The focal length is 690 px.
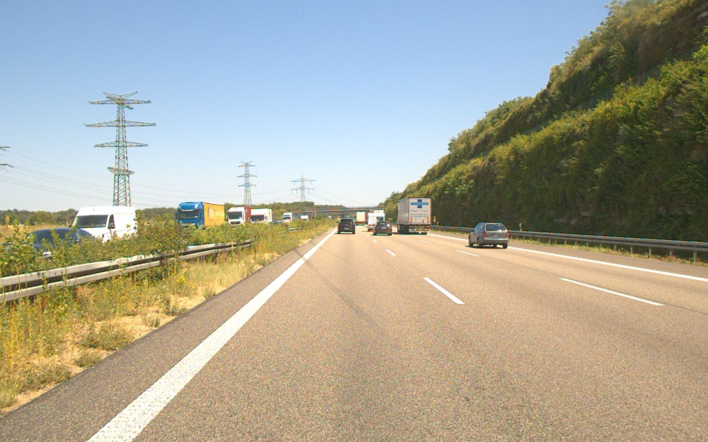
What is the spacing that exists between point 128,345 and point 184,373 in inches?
69.3

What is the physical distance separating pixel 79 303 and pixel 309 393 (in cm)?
516

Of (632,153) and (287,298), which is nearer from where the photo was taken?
(287,298)

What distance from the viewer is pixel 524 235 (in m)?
52.8

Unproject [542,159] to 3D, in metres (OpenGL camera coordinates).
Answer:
(16.15, 5.03, -59.00)

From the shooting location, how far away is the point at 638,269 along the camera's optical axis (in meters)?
22.1

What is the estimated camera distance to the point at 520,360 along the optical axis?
7.64 m

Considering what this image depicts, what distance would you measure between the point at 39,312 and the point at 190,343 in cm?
176

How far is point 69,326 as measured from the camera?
29.3ft

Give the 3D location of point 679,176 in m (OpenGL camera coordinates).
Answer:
(15.40, 2.02, -32.48)

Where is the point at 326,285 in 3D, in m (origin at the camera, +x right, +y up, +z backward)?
(-0.66, -1.48, -16.77)

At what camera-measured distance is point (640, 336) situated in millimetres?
9193

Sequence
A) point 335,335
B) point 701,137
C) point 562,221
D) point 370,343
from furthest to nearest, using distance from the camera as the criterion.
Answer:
point 562,221, point 701,137, point 335,335, point 370,343

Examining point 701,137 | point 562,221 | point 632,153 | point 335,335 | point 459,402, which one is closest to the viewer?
point 459,402

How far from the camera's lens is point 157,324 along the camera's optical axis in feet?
33.0

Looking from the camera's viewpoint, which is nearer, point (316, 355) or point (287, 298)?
point (316, 355)

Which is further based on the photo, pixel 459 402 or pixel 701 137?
pixel 701 137

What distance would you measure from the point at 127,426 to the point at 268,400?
1.23 m

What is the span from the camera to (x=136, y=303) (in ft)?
38.6

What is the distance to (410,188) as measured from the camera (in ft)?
251

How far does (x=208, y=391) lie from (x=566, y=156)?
51046 mm

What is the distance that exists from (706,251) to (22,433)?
29.4m

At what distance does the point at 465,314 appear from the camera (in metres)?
11.4
